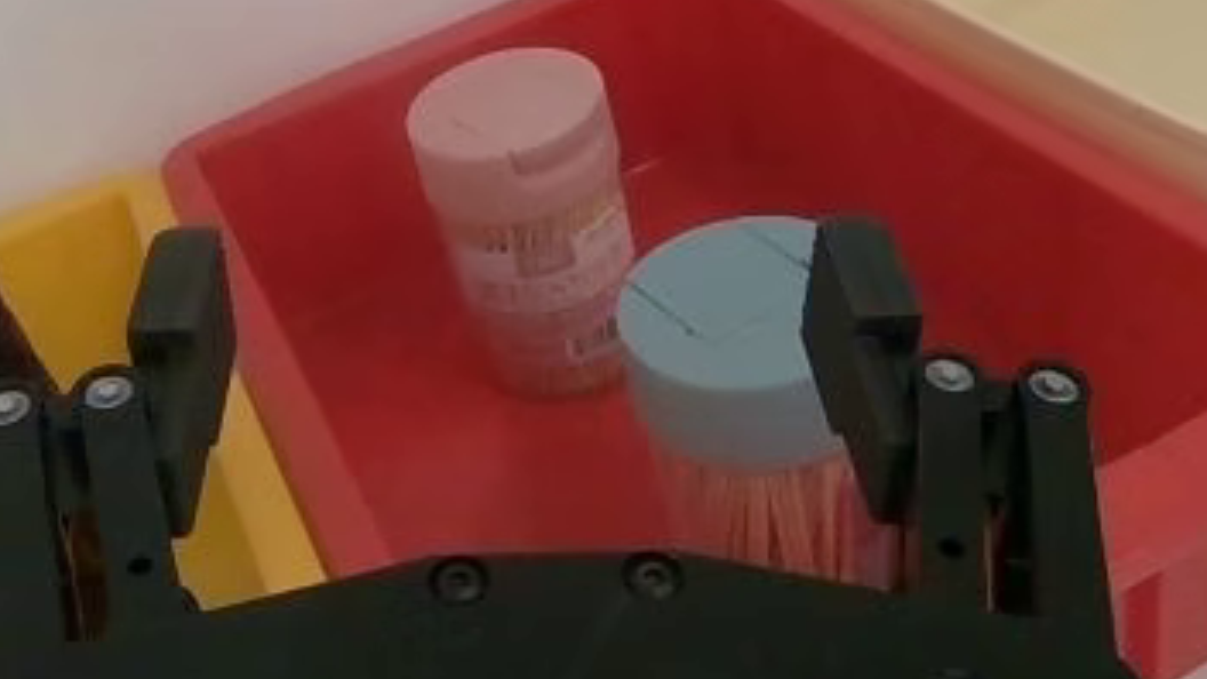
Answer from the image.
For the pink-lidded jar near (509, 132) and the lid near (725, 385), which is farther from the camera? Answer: The pink-lidded jar is more distant.
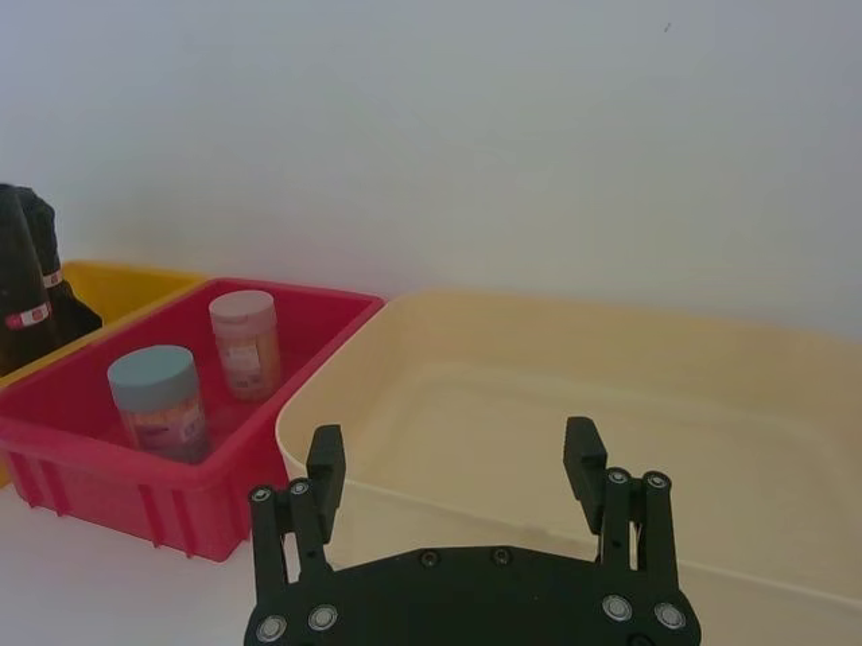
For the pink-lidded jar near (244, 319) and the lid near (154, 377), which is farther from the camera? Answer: The pink-lidded jar is more distant.
